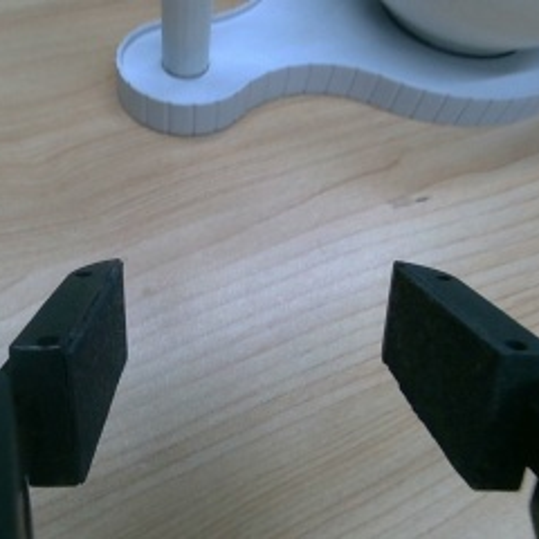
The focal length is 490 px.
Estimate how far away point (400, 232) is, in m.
0.188
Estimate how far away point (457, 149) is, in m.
0.213
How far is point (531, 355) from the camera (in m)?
0.068
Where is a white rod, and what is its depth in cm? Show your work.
Location: (183, 57)
Opposite edges: (162, 39), (207, 39)
Size in pixels = 207 - 162 = 45 px
Actual size ≈ 1.8 cm
Distance = focal length · actual size / size in pixels = 490 · 1.8 / 45 = 19.6 cm
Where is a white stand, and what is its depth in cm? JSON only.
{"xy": [293, 48], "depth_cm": 21.7}
